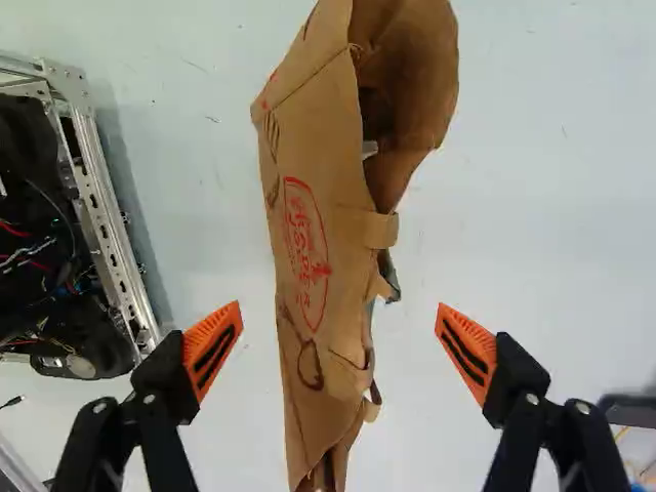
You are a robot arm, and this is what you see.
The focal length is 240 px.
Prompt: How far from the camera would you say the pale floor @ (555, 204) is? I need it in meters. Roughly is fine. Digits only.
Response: 0.41

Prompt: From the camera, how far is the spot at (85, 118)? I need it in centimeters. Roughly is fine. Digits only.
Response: 34

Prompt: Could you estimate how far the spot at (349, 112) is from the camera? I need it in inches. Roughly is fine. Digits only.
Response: 5

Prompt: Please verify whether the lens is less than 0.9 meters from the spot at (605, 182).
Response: Yes

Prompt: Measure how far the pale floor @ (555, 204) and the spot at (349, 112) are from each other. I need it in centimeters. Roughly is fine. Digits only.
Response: 46

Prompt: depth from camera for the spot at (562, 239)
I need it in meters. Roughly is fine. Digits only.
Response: 0.43

